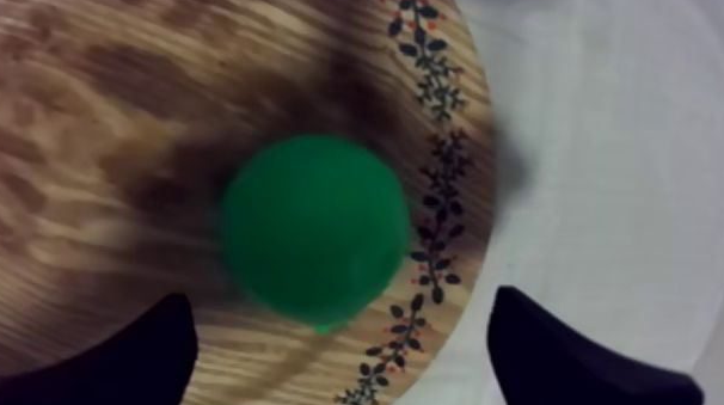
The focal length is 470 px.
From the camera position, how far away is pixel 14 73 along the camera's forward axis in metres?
0.15

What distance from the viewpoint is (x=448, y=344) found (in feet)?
0.73

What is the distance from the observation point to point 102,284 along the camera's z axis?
0.586ft

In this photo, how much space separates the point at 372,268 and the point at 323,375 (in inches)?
3.53

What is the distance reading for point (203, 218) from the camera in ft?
0.59

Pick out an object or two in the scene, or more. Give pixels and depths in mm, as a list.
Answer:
- pear (316, 228): 136 mm

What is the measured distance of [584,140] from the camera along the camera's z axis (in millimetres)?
205

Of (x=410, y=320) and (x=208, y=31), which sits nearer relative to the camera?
(x=208, y=31)

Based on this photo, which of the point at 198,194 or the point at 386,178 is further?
the point at 198,194

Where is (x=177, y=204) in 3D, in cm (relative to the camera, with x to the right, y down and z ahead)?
(-7.4, 0.1, 17.7)

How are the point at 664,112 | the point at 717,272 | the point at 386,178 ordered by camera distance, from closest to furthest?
1. the point at 386,178
2. the point at 664,112
3. the point at 717,272

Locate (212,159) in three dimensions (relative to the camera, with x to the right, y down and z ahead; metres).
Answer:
(-0.059, -0.017, 0.175)

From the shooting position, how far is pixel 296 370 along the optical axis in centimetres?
20.4

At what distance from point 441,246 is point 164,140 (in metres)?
0.12

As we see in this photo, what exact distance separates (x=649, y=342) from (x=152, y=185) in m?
0.31

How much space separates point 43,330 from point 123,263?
0.06m

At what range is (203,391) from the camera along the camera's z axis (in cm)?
20.0

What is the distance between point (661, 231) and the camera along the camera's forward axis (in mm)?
232
